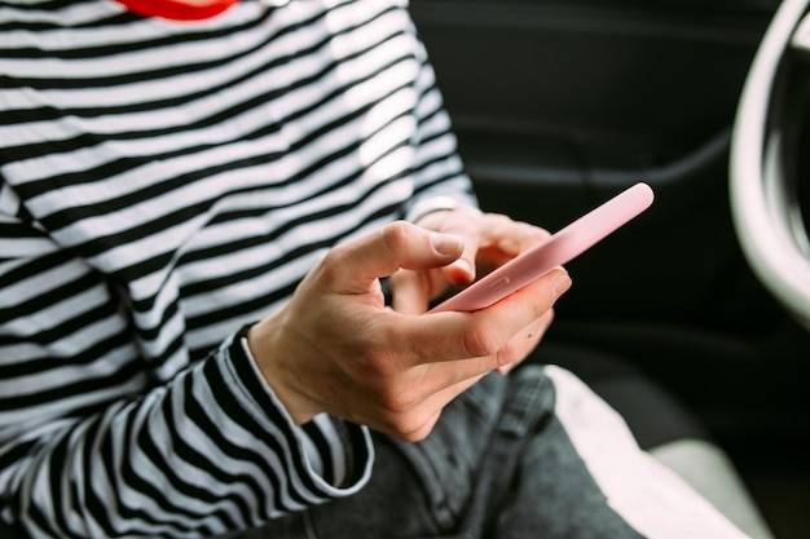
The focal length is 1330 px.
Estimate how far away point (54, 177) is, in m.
0.76
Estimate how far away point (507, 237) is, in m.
0.84
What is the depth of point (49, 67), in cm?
76.7
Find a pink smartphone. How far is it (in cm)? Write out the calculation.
Pixel: (553, 251)
Edges: (431, 310), (651, 191)
Span in pixels = √((651 − 431)² + (310 − 191)²) = 250 px
Actual span ≈ 11.8 cm
Depth = focal length × actual span / span in pixels = 1330 × 11.8 / 250 = 62.8 cm
